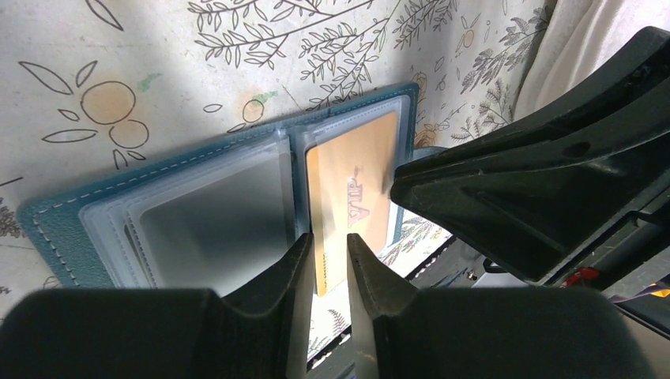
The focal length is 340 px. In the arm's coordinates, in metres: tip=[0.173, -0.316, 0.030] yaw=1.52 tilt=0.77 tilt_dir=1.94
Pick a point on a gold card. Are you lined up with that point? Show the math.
Gold card: pixel (350, 162)
Going straight down, the gripper lands at: (322, 228)
Offset right in the image ≈ 0.016 m
Offset up in the image ≈ 0.028 m
Image right, in the arm's axes = (cos(yaw), sin(yaw)) = (cos(1.52), sin(1.52)) = (0.051, 0.999)
Image up, in the arm's axes = (-sin(yaw), cos(yaw)) = (-0.999, 0.051)
Move = offset right × image right + offset up × image up = 0.016 × (0.051, 0.999) + 0.028 × (-0.999, 0.051) = (-0.027, 0.017) m
New position = tip + move = (0.173, -0.316) + (-0.027, 0.017) = (0.146, -0.299) m
Length of the move = √((-0.027)² + 0.017²) = 0.032 m
Lined up (within 0.02 m)? 0.032 ≥ 0.02, so no
